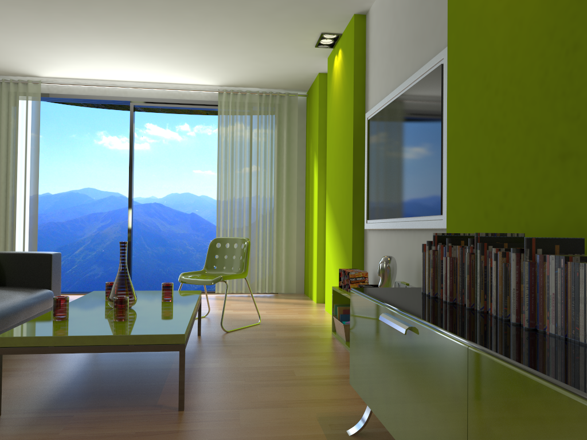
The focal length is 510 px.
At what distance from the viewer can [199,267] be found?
12.6m

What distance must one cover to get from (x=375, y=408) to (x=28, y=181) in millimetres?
5634

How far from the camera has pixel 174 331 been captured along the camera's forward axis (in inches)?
93.0

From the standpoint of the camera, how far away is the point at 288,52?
517 cm

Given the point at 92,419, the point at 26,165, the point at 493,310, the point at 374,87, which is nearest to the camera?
the point at 493,310

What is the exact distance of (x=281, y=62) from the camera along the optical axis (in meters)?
5.47

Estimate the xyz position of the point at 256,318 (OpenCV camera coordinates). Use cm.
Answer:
(-35, 92, 475)

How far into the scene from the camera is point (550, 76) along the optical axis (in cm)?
166

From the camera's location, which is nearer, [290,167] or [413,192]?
[413,192]

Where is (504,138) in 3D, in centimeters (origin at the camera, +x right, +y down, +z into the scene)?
(80, -31, 193)

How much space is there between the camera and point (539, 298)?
1250mm

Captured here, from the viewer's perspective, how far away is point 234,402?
2.42 metres

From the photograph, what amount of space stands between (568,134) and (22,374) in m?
2.90

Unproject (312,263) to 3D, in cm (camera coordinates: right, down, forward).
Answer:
(22, 53, 609)

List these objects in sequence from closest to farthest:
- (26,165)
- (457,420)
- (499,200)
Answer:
(457,420), (499,200), (26,165)

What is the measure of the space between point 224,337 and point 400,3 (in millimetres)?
2700

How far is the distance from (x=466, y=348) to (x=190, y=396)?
175cm

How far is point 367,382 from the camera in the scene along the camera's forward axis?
188 cm

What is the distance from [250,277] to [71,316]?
12.4ft

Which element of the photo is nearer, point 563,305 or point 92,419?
point 563,305

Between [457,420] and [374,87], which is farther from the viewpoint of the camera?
[374,87]

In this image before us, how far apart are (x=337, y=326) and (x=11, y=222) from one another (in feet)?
14.3

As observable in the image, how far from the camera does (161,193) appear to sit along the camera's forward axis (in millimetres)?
12460
